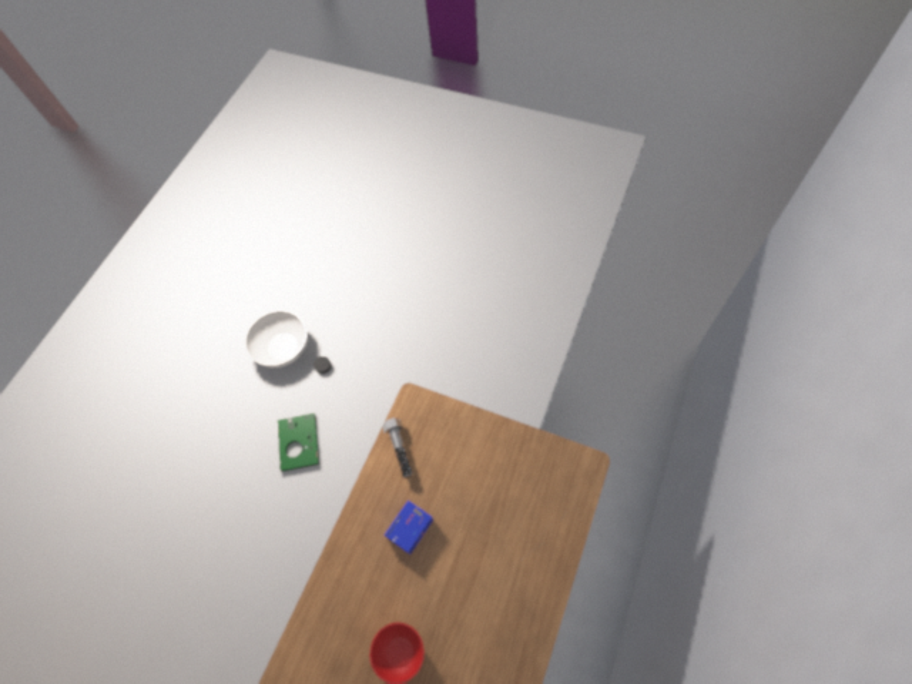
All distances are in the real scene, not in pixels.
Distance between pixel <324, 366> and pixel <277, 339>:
128 millimeters
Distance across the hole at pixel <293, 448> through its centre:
31 millimeters
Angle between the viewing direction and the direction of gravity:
27°
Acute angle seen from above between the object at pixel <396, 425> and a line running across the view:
71°
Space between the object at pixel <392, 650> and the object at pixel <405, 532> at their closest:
106 millimeters
